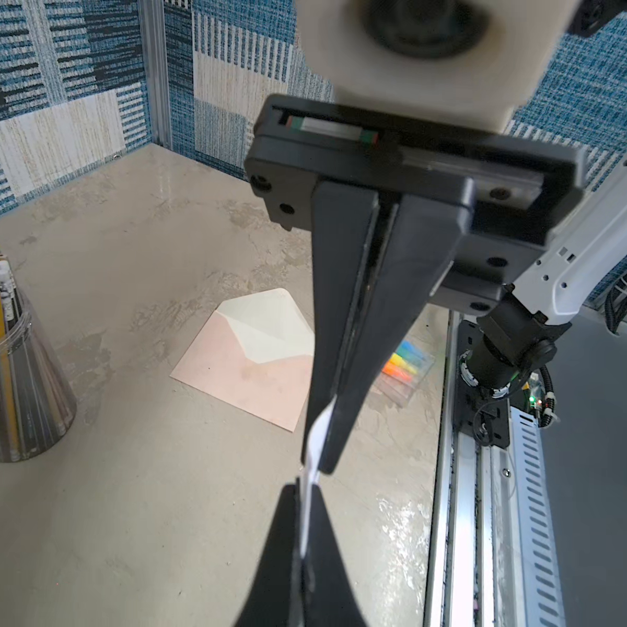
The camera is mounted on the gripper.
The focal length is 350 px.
Prompt: How far does the envelope near column 246, row 360 lie from the point of view of this shot? (in millimeters)
Response: ~459mm

Prompt: Would lining up on the envelope near column 246, row 360 mean heading right?
Response: No

